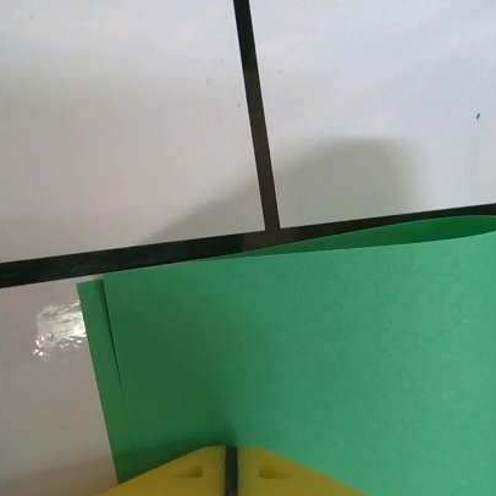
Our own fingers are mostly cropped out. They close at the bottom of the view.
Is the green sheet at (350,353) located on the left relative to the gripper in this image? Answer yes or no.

No.

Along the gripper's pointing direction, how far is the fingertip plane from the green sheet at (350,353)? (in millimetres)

It's 13 millimetres.

